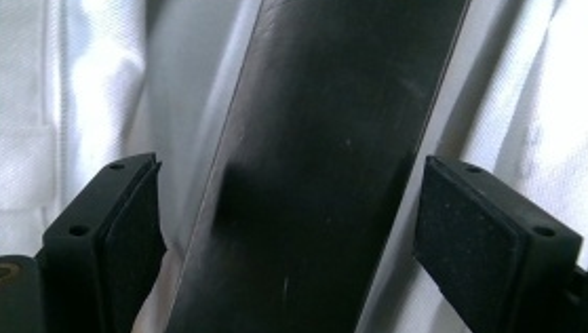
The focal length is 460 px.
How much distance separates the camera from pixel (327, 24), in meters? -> approx. 0.115 m
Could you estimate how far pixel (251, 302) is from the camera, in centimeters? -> approx. 11.8 cm
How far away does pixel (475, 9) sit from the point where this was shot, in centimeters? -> approx. 15.9 cm
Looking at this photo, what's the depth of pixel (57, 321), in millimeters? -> approx. 69 mm
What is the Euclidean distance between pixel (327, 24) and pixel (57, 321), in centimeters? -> approx. 8.8 cm
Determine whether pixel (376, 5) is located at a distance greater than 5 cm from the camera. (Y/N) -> Y
